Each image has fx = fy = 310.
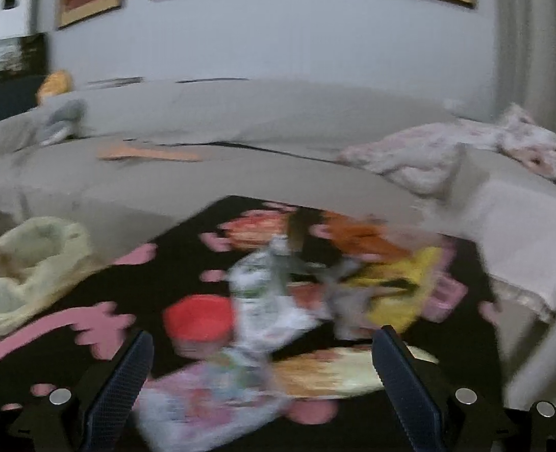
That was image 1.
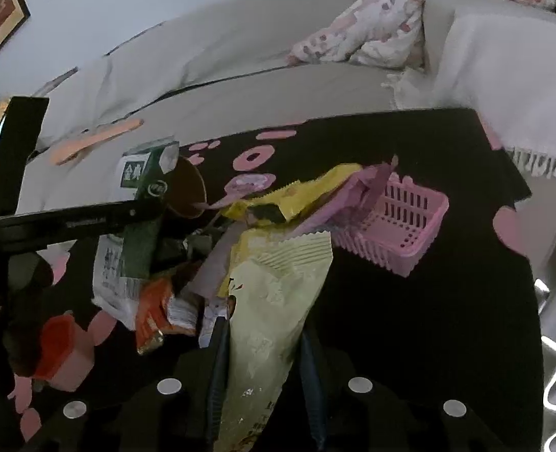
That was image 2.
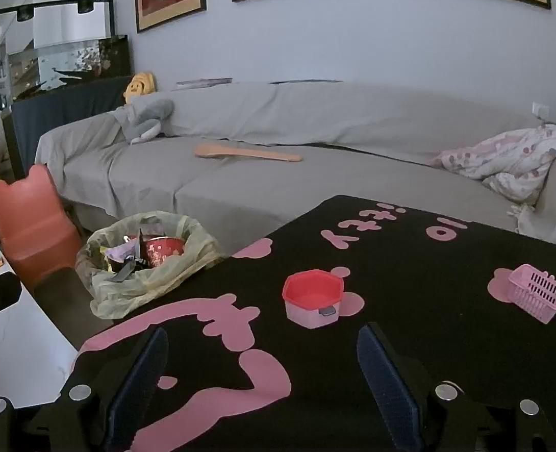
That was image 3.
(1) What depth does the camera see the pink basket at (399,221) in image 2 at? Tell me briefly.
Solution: It's about 224 mm away.
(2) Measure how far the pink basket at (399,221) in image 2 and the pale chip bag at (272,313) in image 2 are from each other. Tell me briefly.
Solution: About 152 mm, straight-line.
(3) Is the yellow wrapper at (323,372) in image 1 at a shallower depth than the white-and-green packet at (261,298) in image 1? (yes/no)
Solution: Yes
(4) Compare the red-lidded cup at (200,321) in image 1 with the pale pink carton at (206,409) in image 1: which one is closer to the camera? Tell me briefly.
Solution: Pretty sure it's the pale pink carton.
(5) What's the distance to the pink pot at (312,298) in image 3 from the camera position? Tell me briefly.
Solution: It's 331 mm away.
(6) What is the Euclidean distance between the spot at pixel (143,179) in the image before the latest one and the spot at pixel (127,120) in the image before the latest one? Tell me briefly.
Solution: ~897 mm
